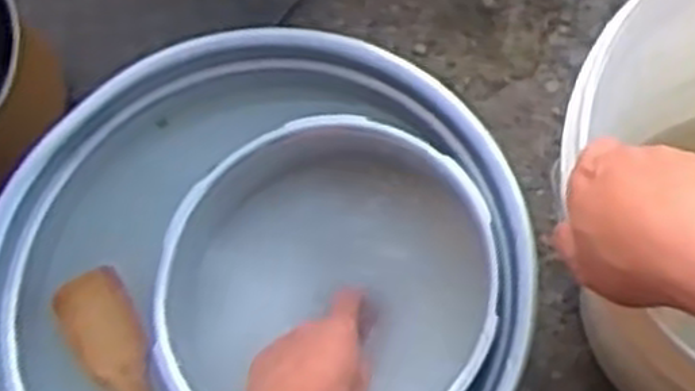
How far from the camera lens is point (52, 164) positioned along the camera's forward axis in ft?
2.788

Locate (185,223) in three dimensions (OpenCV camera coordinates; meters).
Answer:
(-0.120, 0.022, 0.810)

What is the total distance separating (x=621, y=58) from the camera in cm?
60.6

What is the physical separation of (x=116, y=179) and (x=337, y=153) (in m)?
0.178

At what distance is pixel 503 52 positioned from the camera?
39.12 inches

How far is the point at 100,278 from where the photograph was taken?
849mm

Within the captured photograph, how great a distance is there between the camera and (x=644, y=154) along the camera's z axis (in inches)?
20.00

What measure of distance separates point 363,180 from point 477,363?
197mm

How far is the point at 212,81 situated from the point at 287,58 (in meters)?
0.063

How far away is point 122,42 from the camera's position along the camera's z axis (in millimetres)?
1065

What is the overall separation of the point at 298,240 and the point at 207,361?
0.118m

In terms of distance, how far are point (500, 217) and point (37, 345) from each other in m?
0.364

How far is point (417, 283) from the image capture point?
84.4 cm

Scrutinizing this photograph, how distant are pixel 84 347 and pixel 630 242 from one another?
1.669 ft

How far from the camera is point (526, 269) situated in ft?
2.442

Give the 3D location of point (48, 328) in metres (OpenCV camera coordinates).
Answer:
(-0.224, 0.102, 0.827)

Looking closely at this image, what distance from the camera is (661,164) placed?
0.493 meters

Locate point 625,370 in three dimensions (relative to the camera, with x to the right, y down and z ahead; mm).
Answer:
(236, 150, 836)
